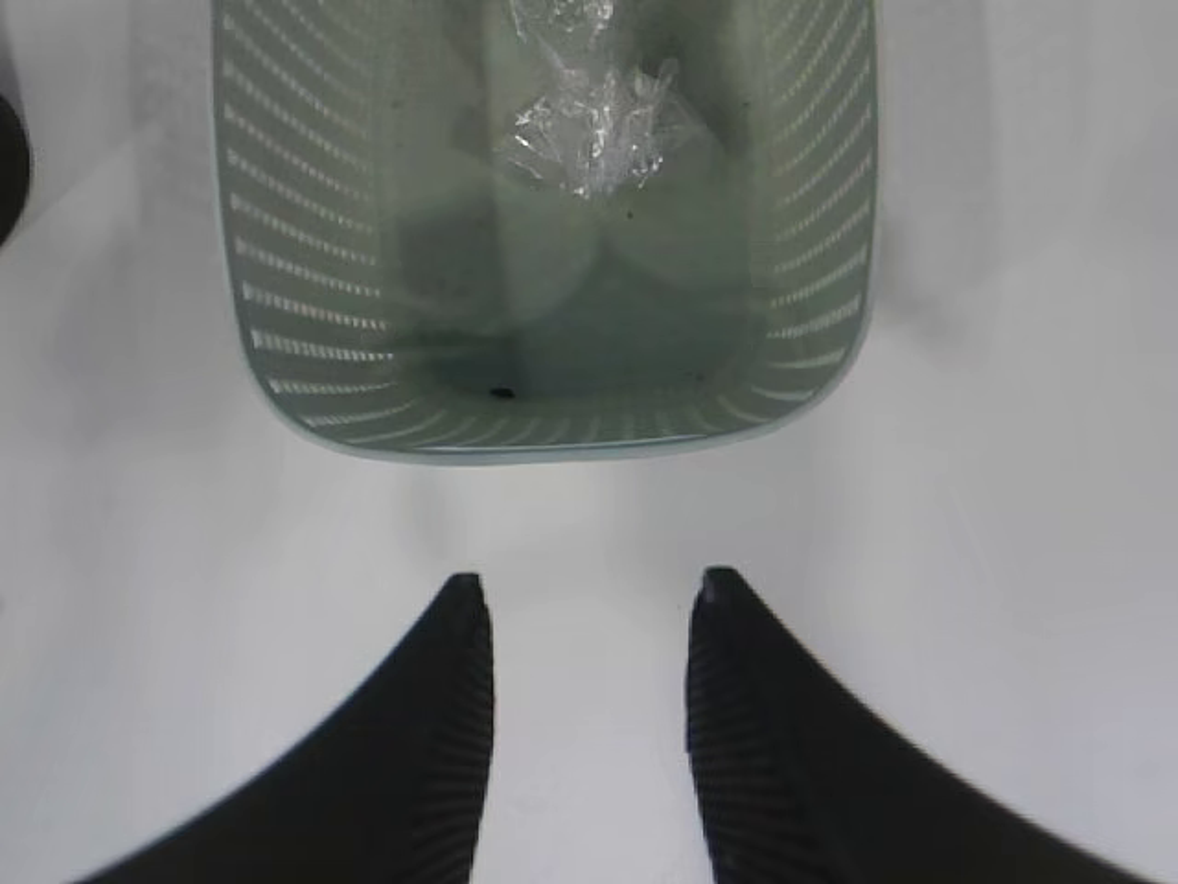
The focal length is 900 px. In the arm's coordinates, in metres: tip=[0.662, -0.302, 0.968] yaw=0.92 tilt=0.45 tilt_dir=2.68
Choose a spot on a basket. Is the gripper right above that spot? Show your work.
Basket: at (554, 441)
Where the gripper would land: (623, 493)
Error right in the image ≈ -0.015 m
Error up in the image ≈ 0.019 m
Image right, in the arm's axes = (cos(yaw), sin(yaw)) = (cos(0.92), sin(0.92)) = (0.606, 0.796)
Image up, in the arm's axes = (-sin(yaw), cos(yaw)) = (-0.796, 0.606)
Move = error right * image right + error up * image up = -0.015 * (0.606, 0.796) + 0.019 * (-0.796, 0.606) = (-0.024, 0.000) m
New position = tip + move = (0.662, -0.302) + (-0.024, 0.000) = (0.638, -0.302) m
Distance to move = sqrt((-0.024)^2 + 0.000^2) = 0.024 m
Lined up (within 0.02 m)? 0.024 >= 0.02, so no
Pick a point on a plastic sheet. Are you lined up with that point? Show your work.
Plastic sheet: at (589, 120)
Where the gripper would land: (623, 493)
Error right in the image ≈ -0.008 m
Error up in the image ≈ 0.111 m
Image right, in the arm's axes = (cos(yaw), sin(yaw)) = (cos(0.92), sin(0.92)) = (0.606, 0.796)
Image up, in the arm's axes = (-sin(yaw), cos(yaw)) = (-0.796, 0.606)
Move = error right * image right + error up * image up = -0.008 * (0.606, 0.796) + 0.111 * (-0.796, 0.606) = (-0.093, 0.061) m
New position = tip + move = (0.662, -0.302) + (-0.093, 0.061) = (0.569, -0.241) m
Distance to move = sqrt((-0.093)^2 + 0.061^2) = 0.111 m
Lined up (within 0.02 m)? 0.111 >= 0.02, so no
